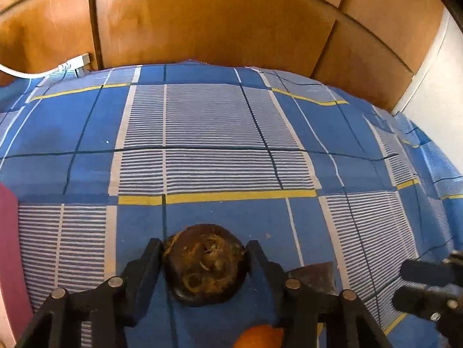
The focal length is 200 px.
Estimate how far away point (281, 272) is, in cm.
8.3
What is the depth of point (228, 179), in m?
0.155
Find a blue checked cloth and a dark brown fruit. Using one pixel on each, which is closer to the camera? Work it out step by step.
Blue checked cloth: at (111, 160), depth: about 14.9 cm
Dark brown fruit: at (204, 259), depth: about 9.9 cm
Comparison: 9.9 < 14.9
Closer to the camera: dark brown fruit
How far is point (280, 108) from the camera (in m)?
0.217
